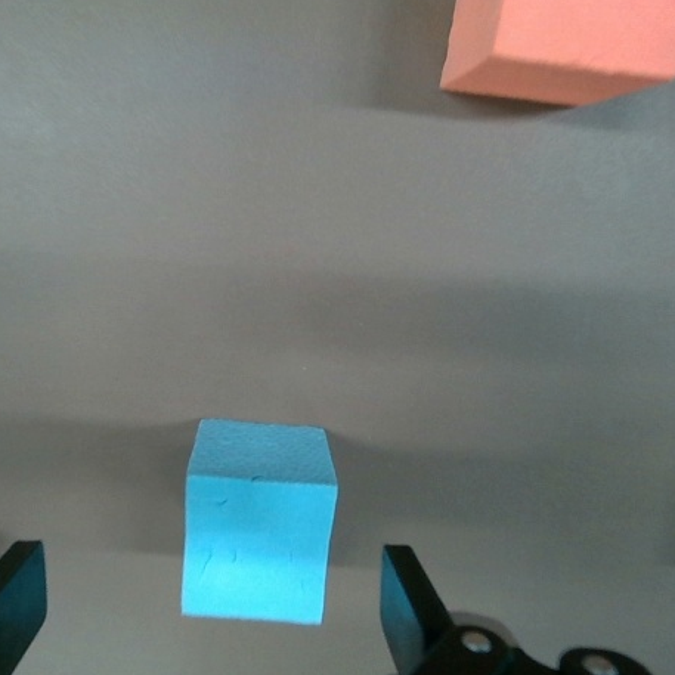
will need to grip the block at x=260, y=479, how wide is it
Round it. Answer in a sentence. To grasp the block at x=260, y=479, the gripper must open about 6 centimetres.
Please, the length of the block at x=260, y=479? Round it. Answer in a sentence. End to end, the block at x=260, y=479 spans about 8 centimetres.
